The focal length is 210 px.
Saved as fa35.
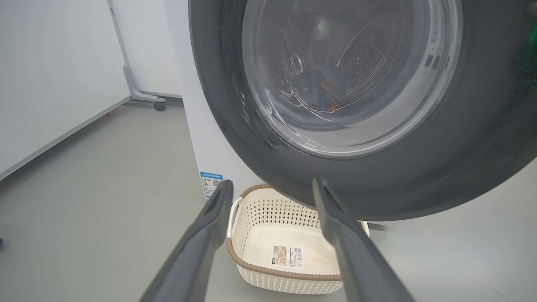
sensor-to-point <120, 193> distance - 53.6 cm
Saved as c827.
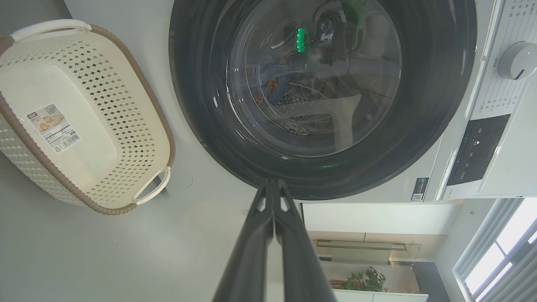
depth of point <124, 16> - 33.9 cm
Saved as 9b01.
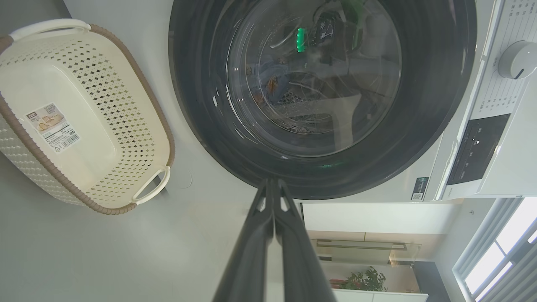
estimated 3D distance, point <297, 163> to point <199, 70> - 26.5 cm
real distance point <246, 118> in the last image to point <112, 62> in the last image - 27.3 cm
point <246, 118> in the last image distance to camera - 43.6 cm
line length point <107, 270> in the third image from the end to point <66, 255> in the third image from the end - 9.3 cm
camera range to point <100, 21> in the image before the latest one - 34.0 cm
